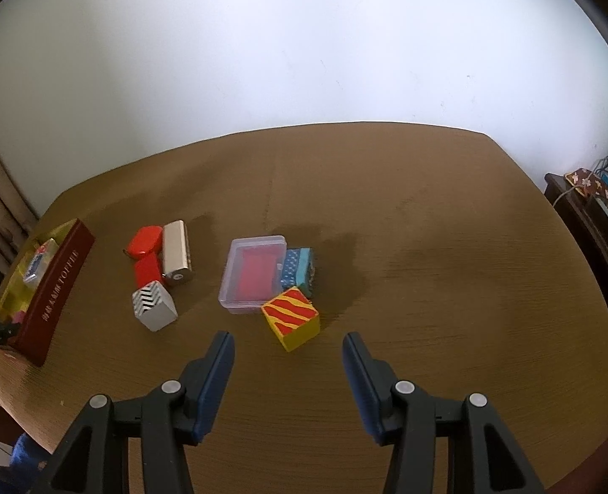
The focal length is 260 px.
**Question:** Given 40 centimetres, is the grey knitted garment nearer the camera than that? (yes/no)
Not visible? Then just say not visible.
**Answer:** not visible

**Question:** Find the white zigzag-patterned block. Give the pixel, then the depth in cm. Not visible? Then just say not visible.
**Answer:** (152, 308), 18.8 centimetres

